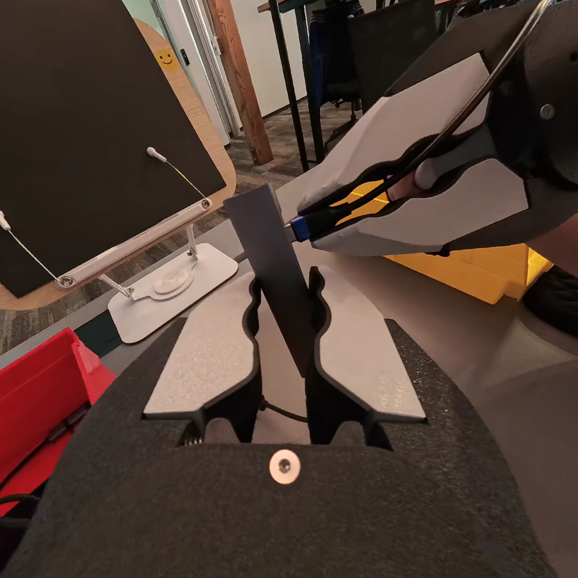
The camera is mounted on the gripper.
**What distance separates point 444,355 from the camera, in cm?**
Around 27.6 cm

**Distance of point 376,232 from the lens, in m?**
Around 0.106 m

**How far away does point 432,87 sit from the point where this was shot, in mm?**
Around 101 mm

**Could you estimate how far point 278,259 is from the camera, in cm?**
Around 11.5 cm

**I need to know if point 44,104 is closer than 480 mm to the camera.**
Yep

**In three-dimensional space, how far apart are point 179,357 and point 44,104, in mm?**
Around 378 mm

